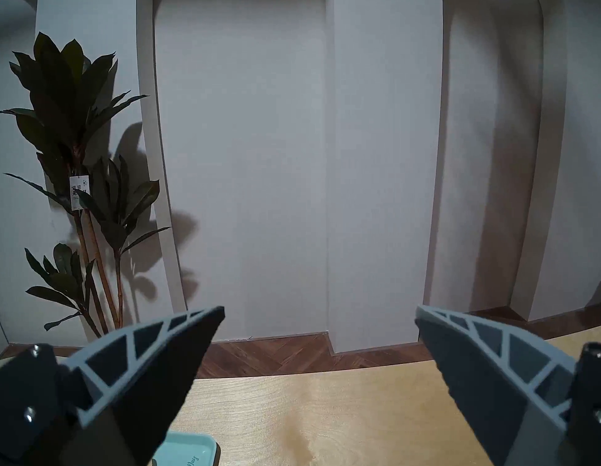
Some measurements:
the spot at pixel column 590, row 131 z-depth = 1.36m.
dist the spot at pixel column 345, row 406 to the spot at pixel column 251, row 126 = 1.27m.
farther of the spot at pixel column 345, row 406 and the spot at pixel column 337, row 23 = The spot at pixel column 337, row 23.
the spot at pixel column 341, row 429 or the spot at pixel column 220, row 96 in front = The spot at pixel column 341, row 429.
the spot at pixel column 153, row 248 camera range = 1.37m.
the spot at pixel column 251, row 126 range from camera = 1.41m.
